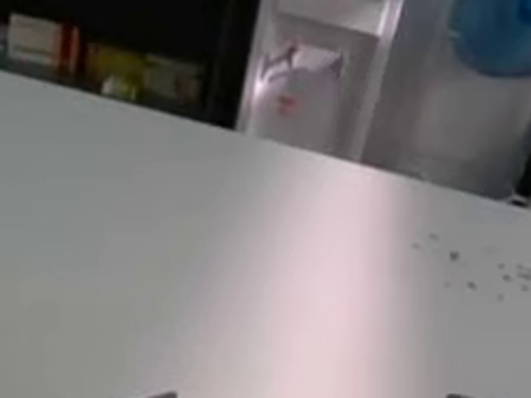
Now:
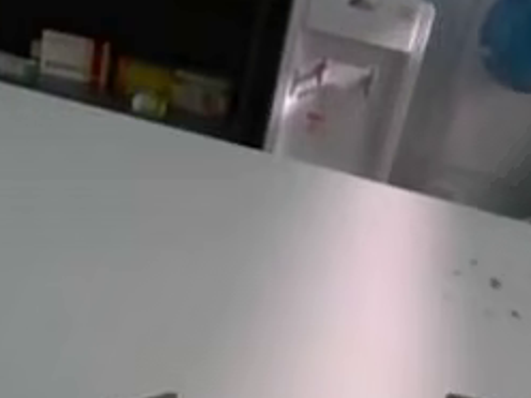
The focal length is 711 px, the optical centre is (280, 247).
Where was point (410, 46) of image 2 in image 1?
[379, 29]
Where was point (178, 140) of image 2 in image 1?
[145, 120]
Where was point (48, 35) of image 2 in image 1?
[16, 19]
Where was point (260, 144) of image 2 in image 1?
[234, 127]
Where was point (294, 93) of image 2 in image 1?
[265, 76]
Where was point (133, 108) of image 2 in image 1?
[104, 91]
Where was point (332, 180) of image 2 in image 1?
[309, 161]
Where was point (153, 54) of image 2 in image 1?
[123, 38]
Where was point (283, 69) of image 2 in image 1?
[254, 53]
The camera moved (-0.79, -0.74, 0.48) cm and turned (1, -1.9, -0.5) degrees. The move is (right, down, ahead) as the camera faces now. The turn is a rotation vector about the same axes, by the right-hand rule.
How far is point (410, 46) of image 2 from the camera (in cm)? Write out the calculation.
Match in image 1: (379, 29)
Lens distortion: small
With the camera's turn undone = (379, 29) rotated by (-1, 1.9, 0.5) degrees = (404, 42)
Disparity in x = 404 - 410 = -6 px, too small to triangulate
Depth ≈ 148.3 cm
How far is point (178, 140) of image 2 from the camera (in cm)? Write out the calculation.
Match in image 1: (145, 120)
Lens distortion: small
With the camera's turn undone = (145, 120) rotated by (-1, 1.9, 0.5) degrees = (171, 132)
Disparity in y = 132 - 140 = -8 px, too small to triangulate
Depth ≈ 66.7 cm
